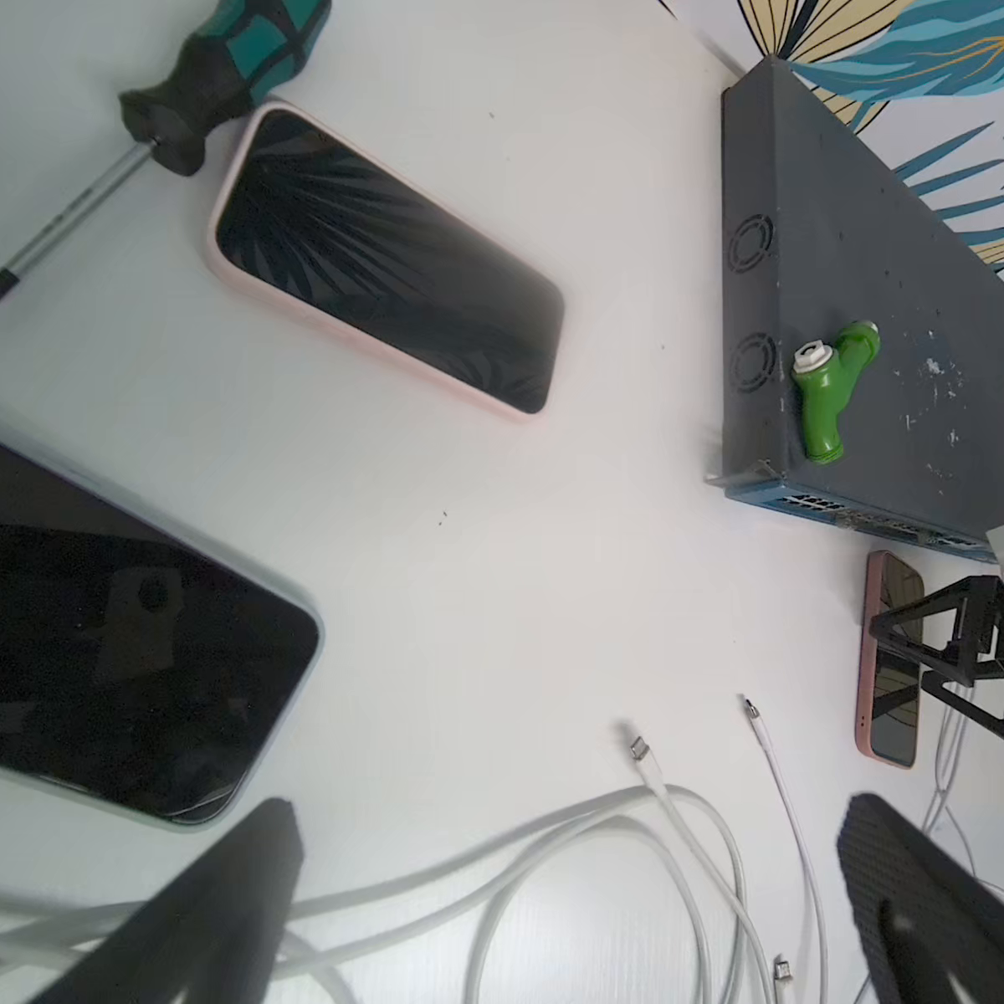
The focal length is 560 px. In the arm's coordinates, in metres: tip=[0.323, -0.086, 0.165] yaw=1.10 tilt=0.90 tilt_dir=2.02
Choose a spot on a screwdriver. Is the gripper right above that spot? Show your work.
Screwdriver: at (248, 50)
Spot straight below the gripper: (327, 712)
Gap right in the picture ~ -0.053 m
Gap up in the picture ~ 0.218 m
Picture right, in the arm's axes = (cos(yaw), sin(yaw)) = (cos(1.10), sin(1.10)) = (0.454, 0.891)
Picture up, in the arm's axes = (-sin(yaw), cos(yaw)) = (-0.891, 0.454)
Move = gap right * picture right + gap up * picture up = -0.053 * (0.454, 0.891) + 0.218 * (-0.891, 0.454) = (-0.218, 0.052) m
Goal = tip + move = (0.323, -0.086) + (-0.218, 0.052) = (0.105, -0.034) m
Distance to move = sqrt((-0.218)**2 + 0.052**2) = 0.224 m
Lined up (within 0.02 m)? 0.224 >= 0.02, so no
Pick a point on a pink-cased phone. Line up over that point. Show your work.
Pink-cased phone: at (237, 277)
Spot straight below the gripper: (327, 712)
Gap right in the picture ~ -0.046 m
Gap up in the picture ~ 0.147 m
Picture right, in the arm's axes = (cos(yaw), sin(yaw)) = (cos(1.10), sin(1.10)) = (0.454, 0.891)
Picture up, in the arm's axes = (-sin(yaw), cos(yaw)) = (-0.891, 0.454)
Move = gap right * picture right + gap up * picture up = -0.046 * (0.454, 0.891) + 0.147 * (-0.891, 0.454) = (-0.152, 0.026) m
Goal = tip + move = (0.323, -0.086) + (-0.152, 0.026) = (0.171, -0.060) m
Distance to move = sqrt((-0.152)**2 + 0.026**2) = 0.154 m
Lined up to begin with (within 0.02 m)? 0.154 >= 0.02, so no
